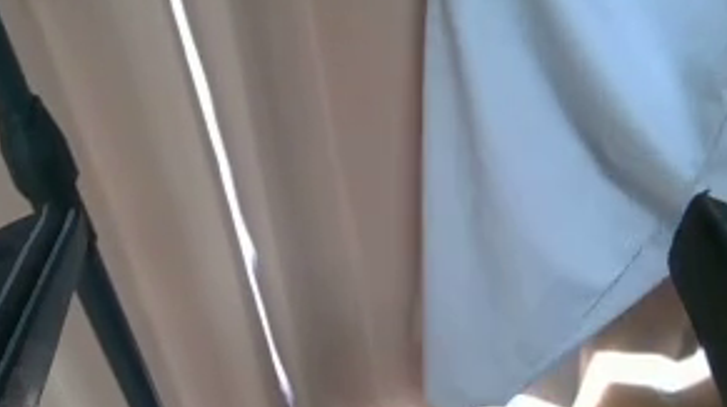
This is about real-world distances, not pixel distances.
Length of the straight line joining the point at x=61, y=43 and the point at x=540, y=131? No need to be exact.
~0.44 m
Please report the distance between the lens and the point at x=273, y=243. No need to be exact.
~0.81 m
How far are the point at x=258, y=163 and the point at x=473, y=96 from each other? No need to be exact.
~0.21 m
